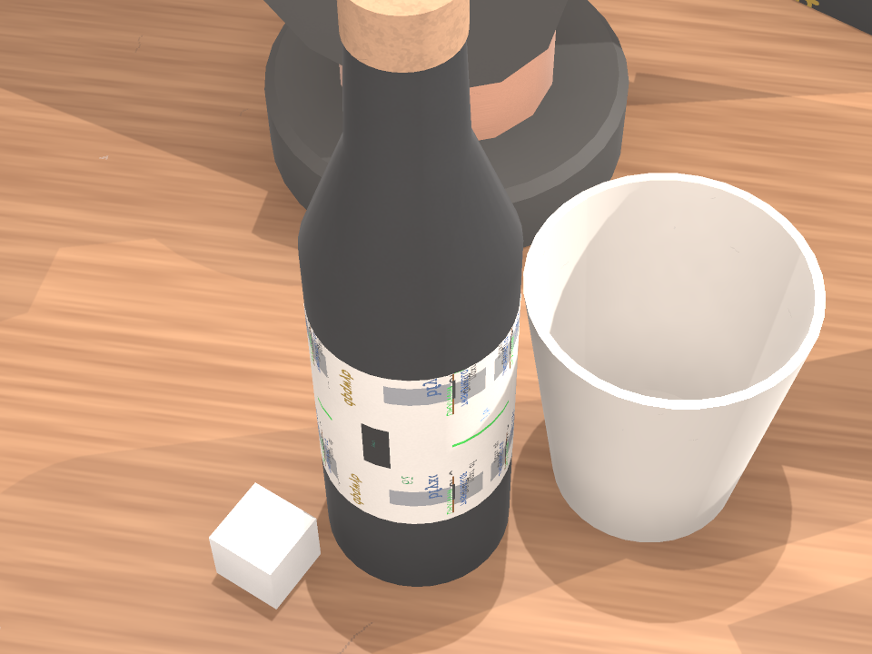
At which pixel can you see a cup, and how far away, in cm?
(667, 331), 56.0 cm

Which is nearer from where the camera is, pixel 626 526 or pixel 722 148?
pixel 626 526

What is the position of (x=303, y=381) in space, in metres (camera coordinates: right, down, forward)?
(-0.046, 0.019, 0.589)

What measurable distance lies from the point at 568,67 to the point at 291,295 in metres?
0.135

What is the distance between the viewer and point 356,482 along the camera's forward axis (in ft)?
1.640

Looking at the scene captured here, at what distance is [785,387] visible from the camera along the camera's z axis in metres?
0.480

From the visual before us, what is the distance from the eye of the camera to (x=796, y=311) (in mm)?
504

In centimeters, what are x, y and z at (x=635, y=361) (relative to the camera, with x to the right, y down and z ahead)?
(6.8, 1.2, 57.1)

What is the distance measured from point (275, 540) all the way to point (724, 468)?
0.140m

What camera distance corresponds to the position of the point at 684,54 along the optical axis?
0.684 meters

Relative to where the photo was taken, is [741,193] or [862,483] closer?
[741,193]

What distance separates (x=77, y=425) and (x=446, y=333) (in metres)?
0.194

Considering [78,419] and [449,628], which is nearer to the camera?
[449,628]

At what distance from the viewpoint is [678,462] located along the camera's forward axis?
495 millimetres

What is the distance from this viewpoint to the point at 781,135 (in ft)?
2.156

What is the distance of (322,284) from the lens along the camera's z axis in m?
0.434

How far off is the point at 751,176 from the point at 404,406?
241 mm

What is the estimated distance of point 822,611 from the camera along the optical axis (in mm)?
534
